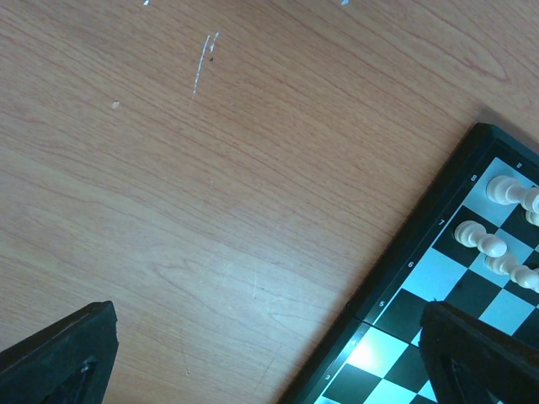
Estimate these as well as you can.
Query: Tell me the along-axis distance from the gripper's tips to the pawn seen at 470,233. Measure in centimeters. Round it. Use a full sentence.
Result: Measured along the approach axis, the fingertips are short of the pawn seen at 470,233 by 10cm.
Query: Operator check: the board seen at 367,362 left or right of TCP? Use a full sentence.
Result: The lateral correction needed for the board seen at 367,362 is to the right.
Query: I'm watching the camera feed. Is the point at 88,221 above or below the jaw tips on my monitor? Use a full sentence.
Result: In the photo, the point at 88,221 is above the jaw tips.
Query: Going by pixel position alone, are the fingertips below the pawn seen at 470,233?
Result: Yes.
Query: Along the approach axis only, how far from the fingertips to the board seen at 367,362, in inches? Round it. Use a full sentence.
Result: Along the tool axis, the board seen at 367,362 sits beyond the tool tip by 3in.
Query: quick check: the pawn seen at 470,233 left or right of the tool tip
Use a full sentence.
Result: With the gripper as reference, the pawn seen at 470,233 sits to the right.
